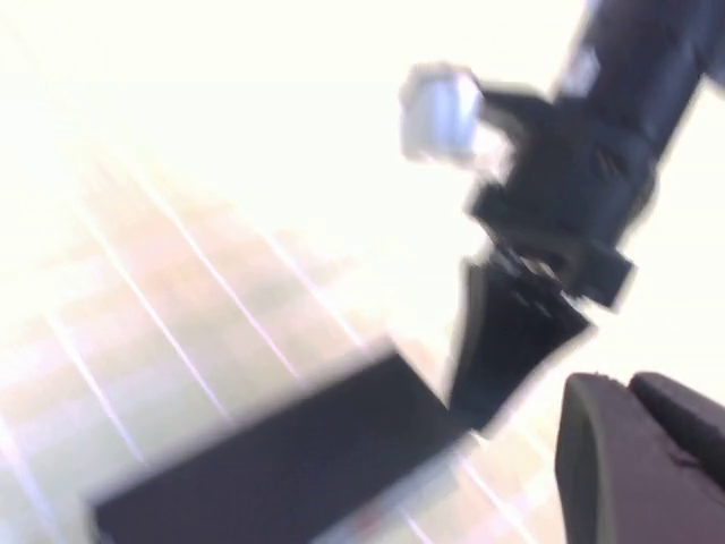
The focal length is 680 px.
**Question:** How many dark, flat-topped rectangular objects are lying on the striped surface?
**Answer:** One

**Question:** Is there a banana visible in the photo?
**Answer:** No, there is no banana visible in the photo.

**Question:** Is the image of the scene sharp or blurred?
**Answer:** Blurred

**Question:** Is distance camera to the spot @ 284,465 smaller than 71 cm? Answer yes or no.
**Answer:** yes

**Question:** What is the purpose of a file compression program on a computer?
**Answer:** It reduces the size of files so that they take up less storage space and can be transferred more quickly.

